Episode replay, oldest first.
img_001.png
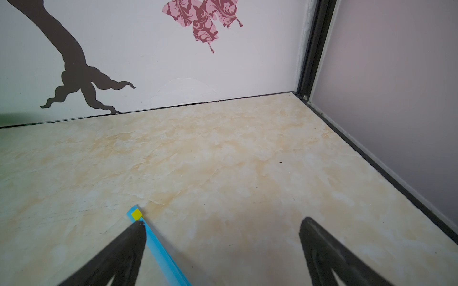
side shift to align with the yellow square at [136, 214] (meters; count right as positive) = -0.111
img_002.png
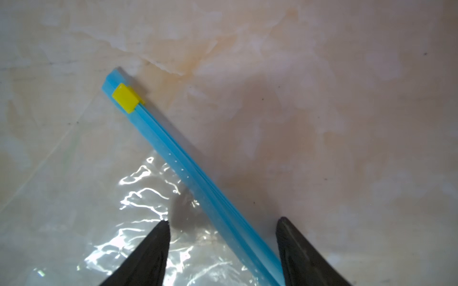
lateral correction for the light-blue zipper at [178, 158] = left
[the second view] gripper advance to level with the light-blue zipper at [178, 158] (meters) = 0.020
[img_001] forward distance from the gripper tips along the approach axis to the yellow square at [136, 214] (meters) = 0.085
